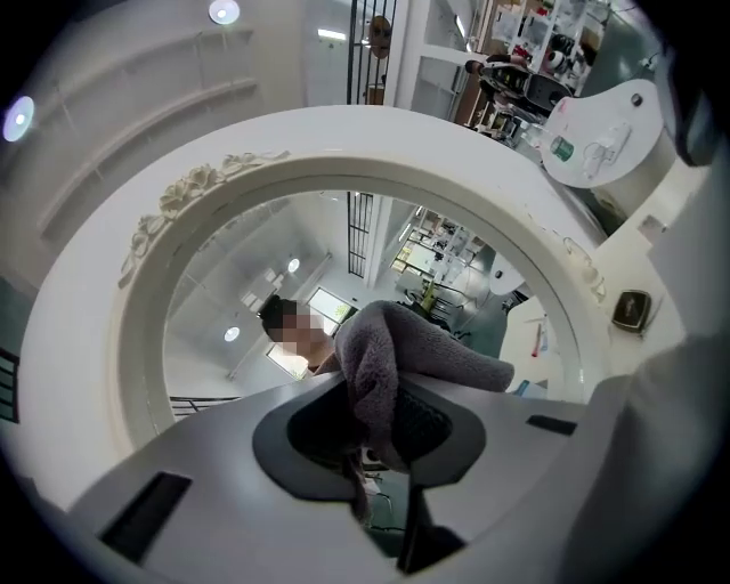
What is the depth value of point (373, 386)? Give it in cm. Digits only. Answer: 8
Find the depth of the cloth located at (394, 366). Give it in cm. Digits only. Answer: 9
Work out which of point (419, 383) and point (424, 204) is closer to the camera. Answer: point (419, 383)
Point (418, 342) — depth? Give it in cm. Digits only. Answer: 11
